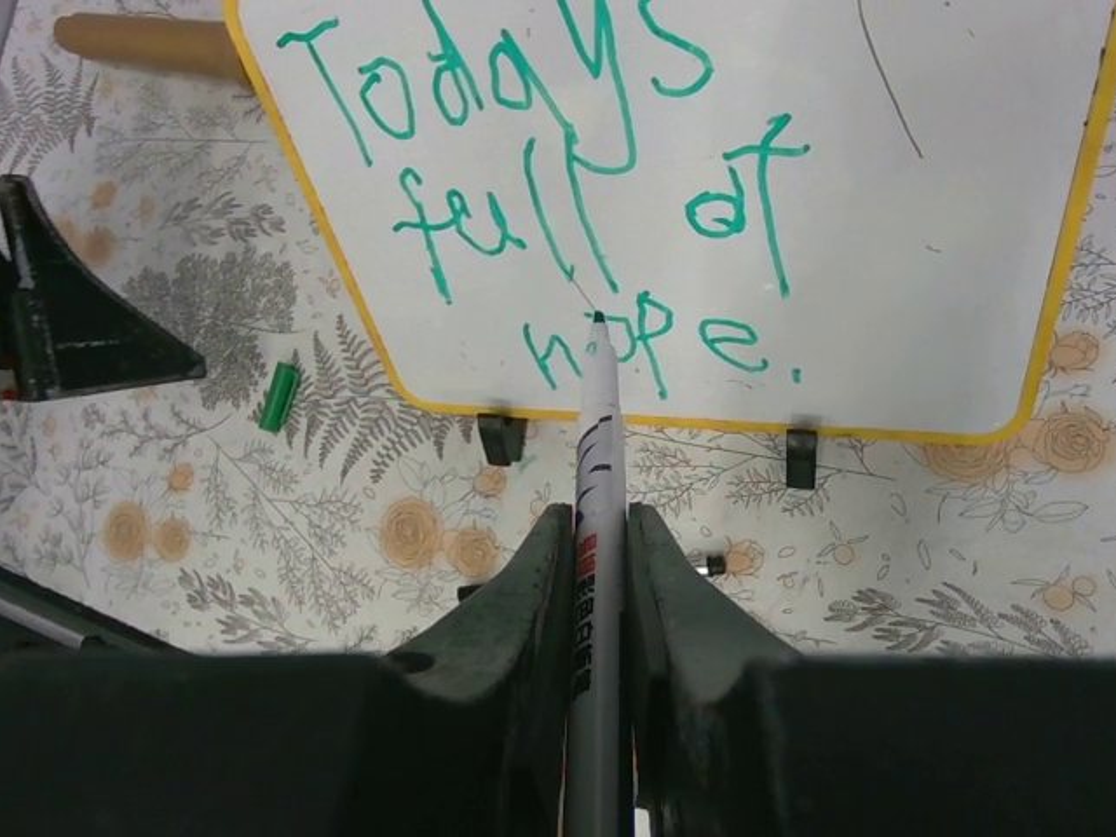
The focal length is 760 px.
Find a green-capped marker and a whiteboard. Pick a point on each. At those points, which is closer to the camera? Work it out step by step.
Green-capped marker: at (286, 375), depth ≈ 45.1 cm
Whiteboard: at (785, 173), depth ≈ 26.1 cm
Compare the depths: 26.1 < 45.1
Closer to the camera: whiteboard
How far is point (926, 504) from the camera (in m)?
0.340
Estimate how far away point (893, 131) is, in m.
0.242
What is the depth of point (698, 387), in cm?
34.1
